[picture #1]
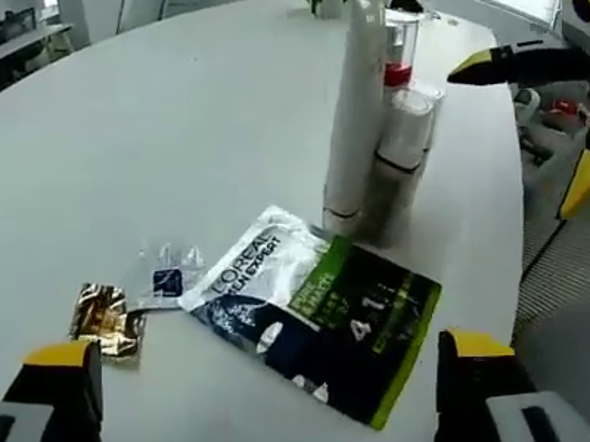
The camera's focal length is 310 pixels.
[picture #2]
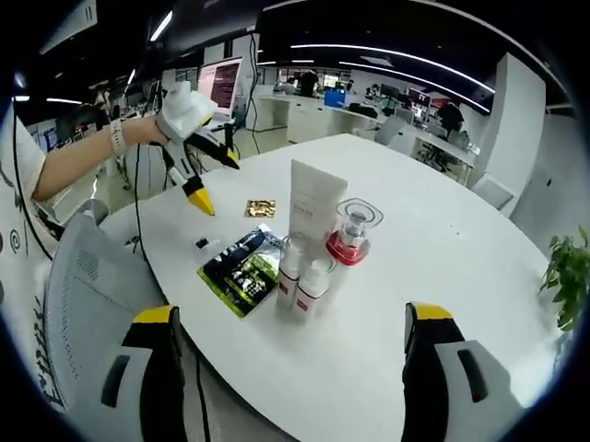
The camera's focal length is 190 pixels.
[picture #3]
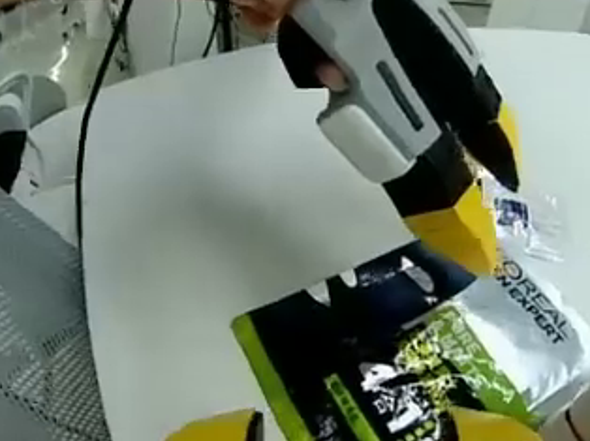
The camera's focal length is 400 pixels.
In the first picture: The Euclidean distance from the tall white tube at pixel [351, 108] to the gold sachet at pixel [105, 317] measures 218 mm.
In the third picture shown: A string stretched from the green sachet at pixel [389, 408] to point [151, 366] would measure 107 mm.
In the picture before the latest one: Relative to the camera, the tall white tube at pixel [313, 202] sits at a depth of 184 mm.
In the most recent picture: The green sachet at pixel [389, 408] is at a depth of 145 mm.
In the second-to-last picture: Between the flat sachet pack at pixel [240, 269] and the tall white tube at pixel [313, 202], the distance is 180 mm.
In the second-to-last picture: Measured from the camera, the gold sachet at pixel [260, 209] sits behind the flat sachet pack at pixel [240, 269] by 129 mm.
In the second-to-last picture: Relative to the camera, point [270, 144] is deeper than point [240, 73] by 2303 mm.
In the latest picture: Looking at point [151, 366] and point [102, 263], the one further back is point [102, 263].
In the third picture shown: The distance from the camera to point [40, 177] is 602 mm.
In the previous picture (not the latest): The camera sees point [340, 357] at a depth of 199 mm.
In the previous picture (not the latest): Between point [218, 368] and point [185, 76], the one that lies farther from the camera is point [185, 76].
